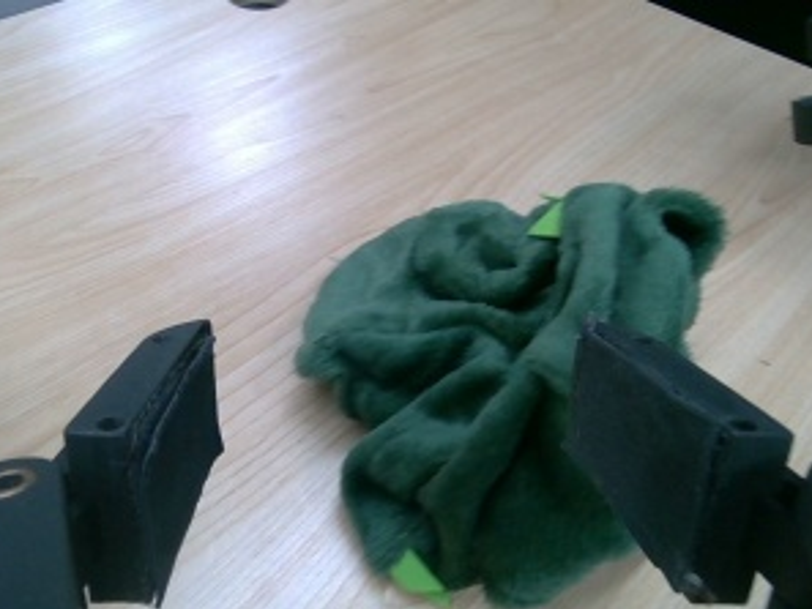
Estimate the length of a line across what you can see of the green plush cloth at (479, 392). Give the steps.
True span: about 13.1 cm
Opposite edges: (427, 563), (536, 208)
Span in pixels = sqrt((536 - 427)^2 + (563 - 208)^2) = 371 px
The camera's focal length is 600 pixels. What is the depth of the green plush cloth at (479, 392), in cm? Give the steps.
Depth = focal length * true span / span in pixels = 600 * 13.1 / 371 = 21.2 cm
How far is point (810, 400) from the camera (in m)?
0.26
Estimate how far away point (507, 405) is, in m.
0.17
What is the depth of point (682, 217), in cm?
17.6
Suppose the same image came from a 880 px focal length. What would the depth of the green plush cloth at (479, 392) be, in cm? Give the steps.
Depth = focal length * true span / span in pixels = 880 * 13.1 / 371 = 31.1 cm
